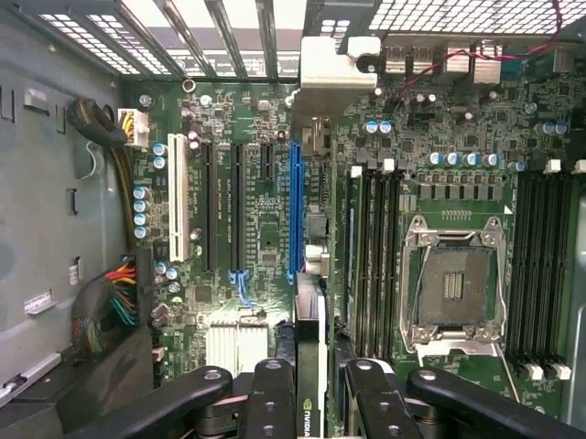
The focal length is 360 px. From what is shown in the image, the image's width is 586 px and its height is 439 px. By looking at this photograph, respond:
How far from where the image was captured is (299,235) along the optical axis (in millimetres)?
252

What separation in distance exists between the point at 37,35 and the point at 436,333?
0.971 ft

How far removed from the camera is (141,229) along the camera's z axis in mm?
247

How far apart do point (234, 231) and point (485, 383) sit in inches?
8.73

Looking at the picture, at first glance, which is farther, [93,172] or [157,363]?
[157,363]

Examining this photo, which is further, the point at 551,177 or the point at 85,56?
the point at 551,177

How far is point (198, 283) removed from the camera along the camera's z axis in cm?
26.0

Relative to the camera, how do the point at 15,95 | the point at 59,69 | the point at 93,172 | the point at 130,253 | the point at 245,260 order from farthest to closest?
the point at 245,260 → the point at 130,253 → the point at 93,172 → the point at 59,69 → the point at 15,95

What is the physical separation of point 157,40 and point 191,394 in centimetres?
17.2

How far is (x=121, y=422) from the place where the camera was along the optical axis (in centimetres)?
7.7

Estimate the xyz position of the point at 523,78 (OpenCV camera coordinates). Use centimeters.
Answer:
(16.2, -10.2, 24.9)

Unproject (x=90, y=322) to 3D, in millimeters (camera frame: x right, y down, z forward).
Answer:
(-108, 53, 191)

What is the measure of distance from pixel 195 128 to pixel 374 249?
151 millimetres

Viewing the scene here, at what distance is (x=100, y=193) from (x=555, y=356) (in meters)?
0.338

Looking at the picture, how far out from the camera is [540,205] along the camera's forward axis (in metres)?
0.257

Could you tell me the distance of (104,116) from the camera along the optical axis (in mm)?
213

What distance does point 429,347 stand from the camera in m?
0.257

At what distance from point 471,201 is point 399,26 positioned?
130 mm

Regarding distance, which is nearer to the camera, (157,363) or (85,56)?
(85,56)

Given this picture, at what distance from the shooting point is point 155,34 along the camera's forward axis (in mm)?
175

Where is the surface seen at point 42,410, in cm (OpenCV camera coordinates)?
(-9.9, 7.4, 14.2)

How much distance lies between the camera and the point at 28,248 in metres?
0.163

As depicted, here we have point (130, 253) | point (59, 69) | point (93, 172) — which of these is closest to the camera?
point (59, 69)
